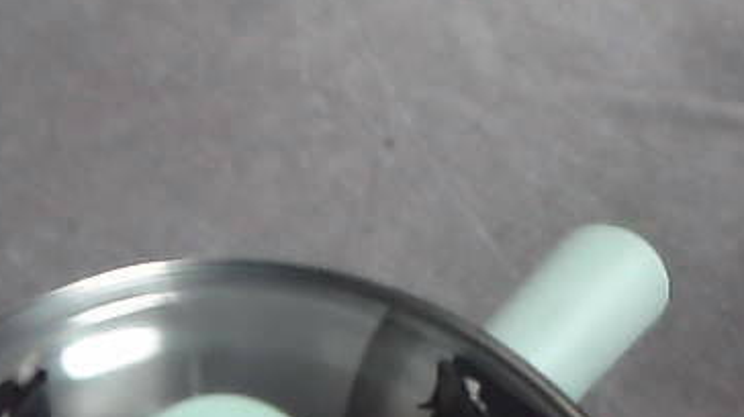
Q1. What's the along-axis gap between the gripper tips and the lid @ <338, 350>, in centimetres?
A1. Something like 8.0 centimetres.

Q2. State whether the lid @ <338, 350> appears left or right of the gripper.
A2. Confirmed: right.

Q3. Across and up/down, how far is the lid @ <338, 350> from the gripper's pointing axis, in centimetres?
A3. You'd move 2.0 centimetres to the right and 4.3 centimetres down.

